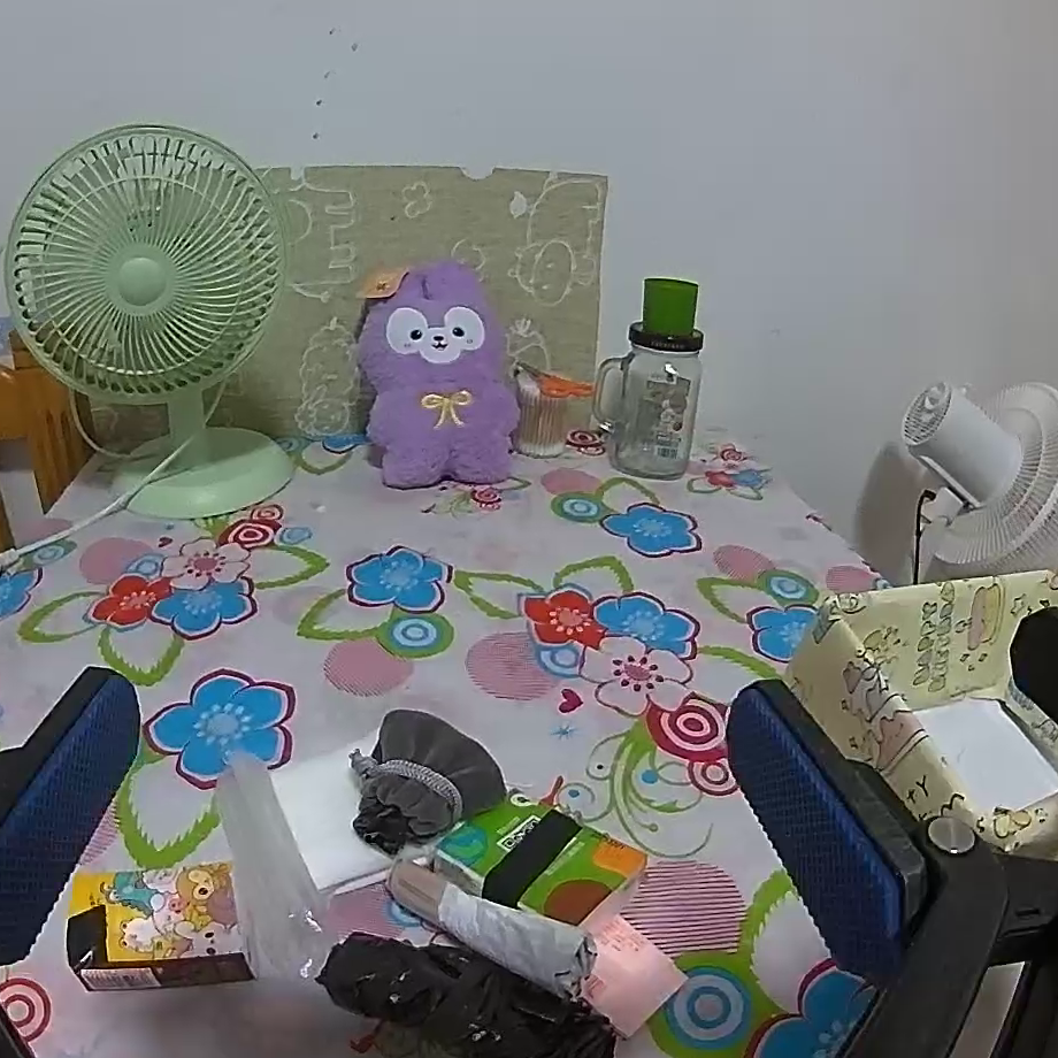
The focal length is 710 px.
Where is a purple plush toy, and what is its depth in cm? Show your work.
Position in the image: (431, 345)
Endpoints: (372, 383), (502, 367)
Apparent size = sqrt((502 - 372)^2 + (383 - 367)^2) = 131 px
Real size: about 12.1 cm
Distance from the camera = focal length * real size / apparent size = 710 * 12.1 / 131 = 65.6 cm
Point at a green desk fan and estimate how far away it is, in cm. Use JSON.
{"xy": [144, 246], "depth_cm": 45.3}
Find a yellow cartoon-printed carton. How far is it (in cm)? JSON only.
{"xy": [924, 666], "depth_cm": 31.2}
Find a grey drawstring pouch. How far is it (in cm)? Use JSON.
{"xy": [424, 775], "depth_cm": 26.9}
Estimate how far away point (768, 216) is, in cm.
71.5
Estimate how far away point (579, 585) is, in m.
0.495
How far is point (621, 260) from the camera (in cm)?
72.5
